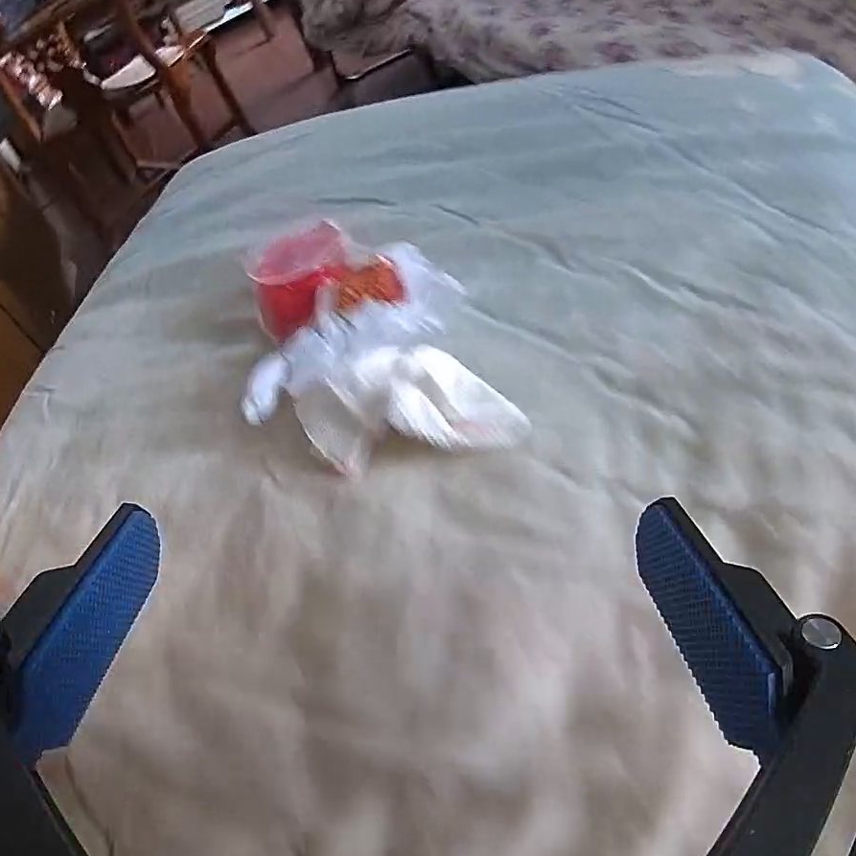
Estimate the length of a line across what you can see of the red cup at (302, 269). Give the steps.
Real size ≈ 4.7 cm
Endpoints: (259, 313), (341, 231)
Size in the image = √((341 - 259)² + (313 - 231)²) = 116 px
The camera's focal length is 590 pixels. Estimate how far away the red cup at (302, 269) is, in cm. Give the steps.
Depth = focal length · real size / size in the image = 590 · 4.7 / 116 = 23.9 cm
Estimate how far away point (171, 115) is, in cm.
225.4
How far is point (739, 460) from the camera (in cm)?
14.3
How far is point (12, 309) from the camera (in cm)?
106.2
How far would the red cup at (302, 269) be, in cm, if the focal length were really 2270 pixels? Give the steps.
Depth = focal length · real size / size in the image = 2270 · 4.7 / 116 = 92.0 cm
